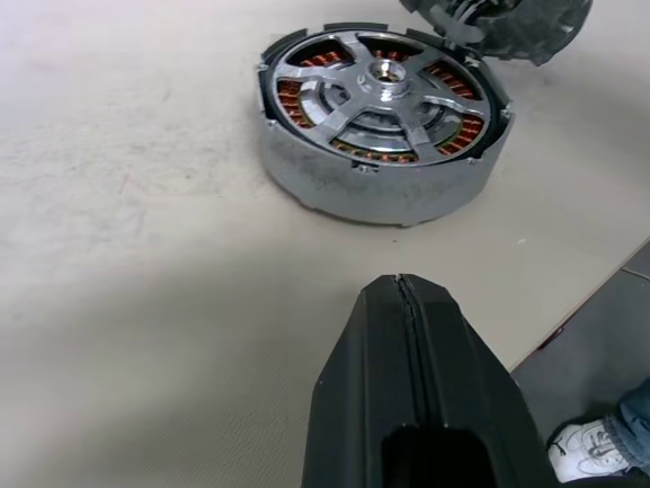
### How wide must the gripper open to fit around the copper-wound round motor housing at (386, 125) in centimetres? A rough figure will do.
9 centimeters

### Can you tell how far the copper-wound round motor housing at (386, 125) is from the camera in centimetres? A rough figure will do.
16 centimeters

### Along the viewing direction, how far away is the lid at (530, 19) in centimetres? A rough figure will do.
16 centimeters

